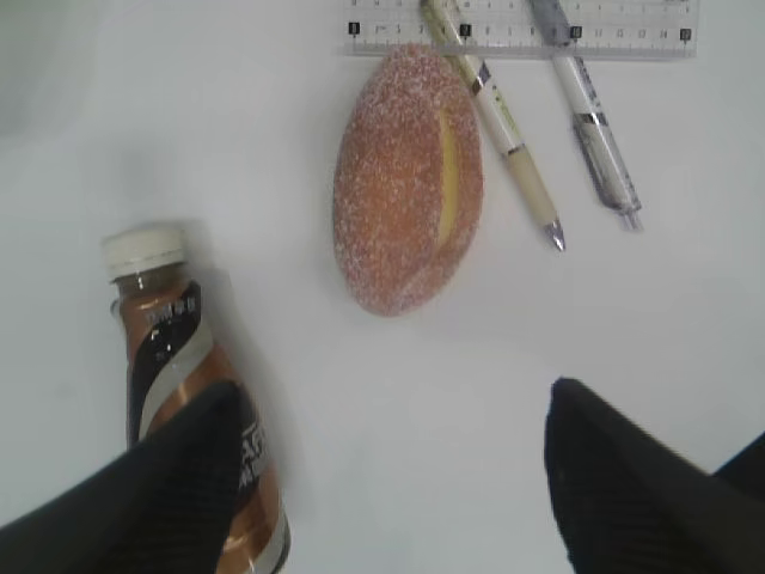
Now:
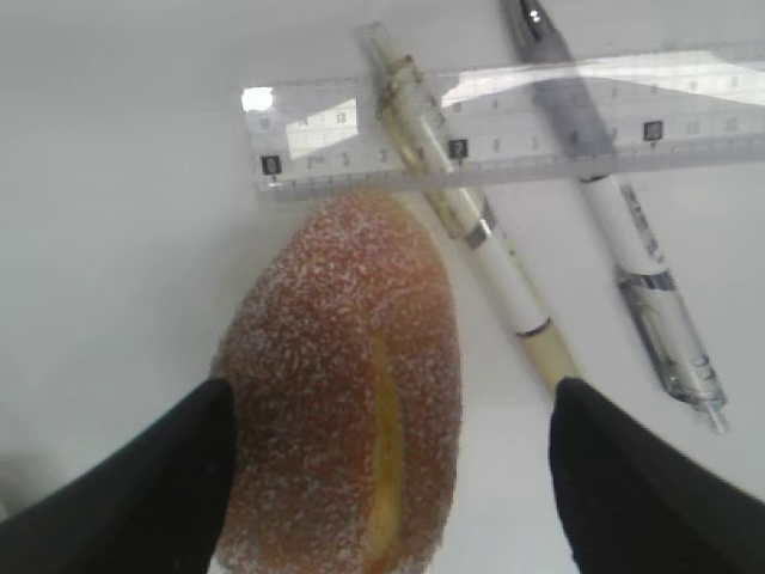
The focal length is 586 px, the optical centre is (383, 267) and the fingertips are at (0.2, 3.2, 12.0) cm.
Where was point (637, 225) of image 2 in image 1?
[584, 80]
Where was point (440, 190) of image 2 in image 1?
[454, 55]
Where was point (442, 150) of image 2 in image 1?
[456, 30]
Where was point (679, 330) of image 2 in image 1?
[611, 153]
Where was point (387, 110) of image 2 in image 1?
[426, 2]
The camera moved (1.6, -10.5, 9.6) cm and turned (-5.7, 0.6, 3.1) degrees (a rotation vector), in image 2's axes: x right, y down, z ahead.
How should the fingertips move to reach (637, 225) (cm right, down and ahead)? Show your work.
Same point in image 1: (584, 80)
Lens distortion: small
With the camera's turn undone = (584, 80) rotated by (5.7, -0.6, -3.1) degrees = (572, 3)
Shift in y = 3 - 225 = -222 px
Pixels from centre = 3 - 267 = -264 px
Depth = (focal length * move down - pixels from centre * move ahead) / shift = (586 * (-10.5) - (-264) * 9.6) / (-222) = (-6153 - (-2534.4)) / (-222) = -3618.6 / (-222) = 16.3 cm
Right of the camera = (x - centre x) * depth / focal length = (637 - 383) * 16.3 / 586 = 7.1 cm
Down from the camera = (y - centre y) * depth / focal length = (225 - 267) * 16.3 / 586 = -1.2 cm
Offset = (right, down, depth) - fingertips = (7.1, -1.2, 16.3) - (0.2, 3.2, 12.0) = (6.9, -4.4, 4.3) cm
Between the fingers? no
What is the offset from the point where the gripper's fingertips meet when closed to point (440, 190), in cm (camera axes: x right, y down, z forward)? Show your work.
Same point in image 1: (454, 55)
Lens distortion: small
With the camera's turn undone = (454, 55) rotated by (5.7, -0.6, -3.1) degrees = (437, -17)
Shift in y = -17 - 190 = -207 px
Pixels from centre = -17 - 267 = -284 px
Depth = (focal length * move down - pixels from centre * move ahead) / shift = (586 * (-10.5) - (-284) * 9.6) / (-207) = (-6153 - (-2726.4)) / (-207) = -3426.6 / (-207) = 16.6 cm
Right of the camera = (x - centre x) * depth / focal length = (440 - 383) * 16.6 / 586 = 1.6 cm
Down from the camera = (y - centre y) * depth / focal length = (190 - 267) * 16.6 / 586 = -2.2 cm
Offset = (right, down, depth) - fingertips = (1.6, -2.2, 16.6) - (0.2, 3.2, 12.0) = (1.4, -5.4, 4.6) cm
Between the fingers? no
